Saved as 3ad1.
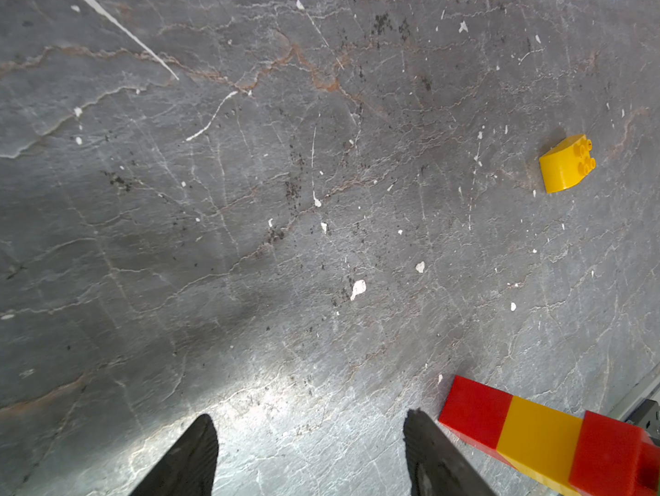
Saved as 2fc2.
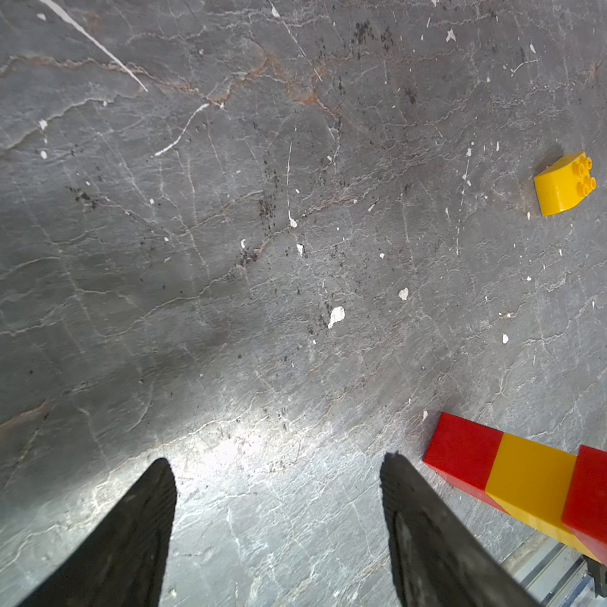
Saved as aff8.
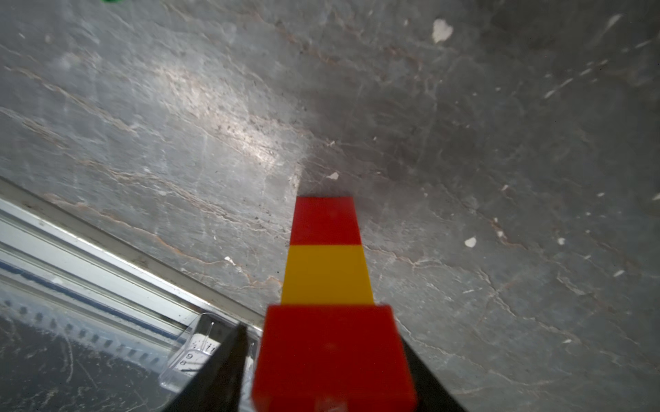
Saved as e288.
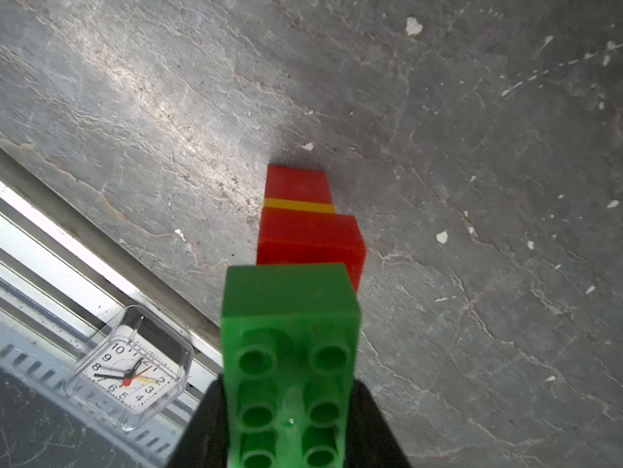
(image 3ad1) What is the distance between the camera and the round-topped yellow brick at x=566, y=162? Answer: 26.4 cm
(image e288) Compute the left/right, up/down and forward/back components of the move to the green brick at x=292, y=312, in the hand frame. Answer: Left by 0.0 cm, then up by 3.3 cm, then back by 0.4 cm
